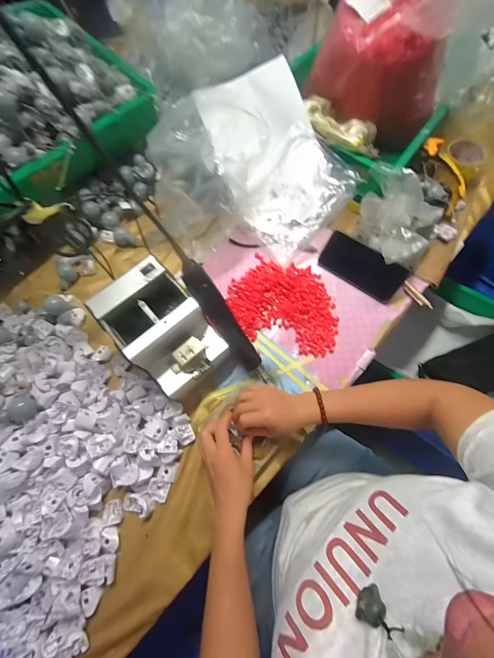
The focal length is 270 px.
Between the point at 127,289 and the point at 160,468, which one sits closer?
the point at 127,289

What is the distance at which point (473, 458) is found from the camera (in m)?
0.268

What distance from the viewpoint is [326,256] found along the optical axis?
58.3cm

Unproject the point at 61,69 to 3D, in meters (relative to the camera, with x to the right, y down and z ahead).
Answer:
(-0.354, -0.495, 0.523)

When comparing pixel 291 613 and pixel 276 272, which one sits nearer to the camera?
pixel 291 613

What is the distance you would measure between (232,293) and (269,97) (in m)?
0.446

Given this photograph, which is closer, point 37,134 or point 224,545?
point 224,545

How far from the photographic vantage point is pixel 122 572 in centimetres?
41.9

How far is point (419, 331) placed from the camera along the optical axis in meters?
0.896

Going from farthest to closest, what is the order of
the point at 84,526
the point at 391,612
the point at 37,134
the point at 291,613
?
the point at 37,134, the point at 84,526, the point at 291,613, the point at 391,612

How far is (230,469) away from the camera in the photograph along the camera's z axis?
384mm

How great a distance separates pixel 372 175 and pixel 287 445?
0.549 m

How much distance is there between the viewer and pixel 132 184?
0.643 meters

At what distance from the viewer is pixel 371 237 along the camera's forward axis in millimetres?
533

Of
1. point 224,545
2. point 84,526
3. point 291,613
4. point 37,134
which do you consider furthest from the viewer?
point 37,134

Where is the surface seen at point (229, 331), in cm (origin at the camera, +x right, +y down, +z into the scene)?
(-2.9, 0.4, 45.4)

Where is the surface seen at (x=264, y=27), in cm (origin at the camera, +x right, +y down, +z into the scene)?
(5.6, -94.8, 86.2)

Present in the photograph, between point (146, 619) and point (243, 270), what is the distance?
603mm

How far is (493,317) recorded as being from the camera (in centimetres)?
87.4

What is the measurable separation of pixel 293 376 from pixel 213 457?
202 millimetres

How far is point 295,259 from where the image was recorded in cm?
59.1

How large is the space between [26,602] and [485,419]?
65.3 centimetres

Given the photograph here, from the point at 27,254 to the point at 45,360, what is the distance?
299mm
